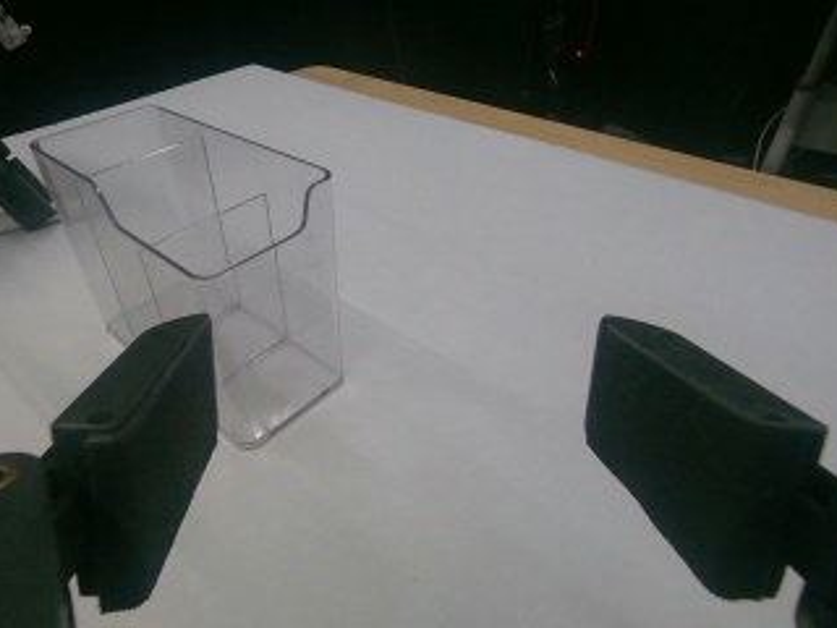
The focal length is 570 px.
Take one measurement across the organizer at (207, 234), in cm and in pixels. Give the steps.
Real span ≈ 15.7 cm
Opposite edges: (157, 108), (289, 419)
Span in pixels = √((289 - 157)² + (419 - 108)²) = 338 px
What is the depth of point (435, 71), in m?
1.700
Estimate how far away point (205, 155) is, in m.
0.251
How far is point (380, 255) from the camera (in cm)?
34.7
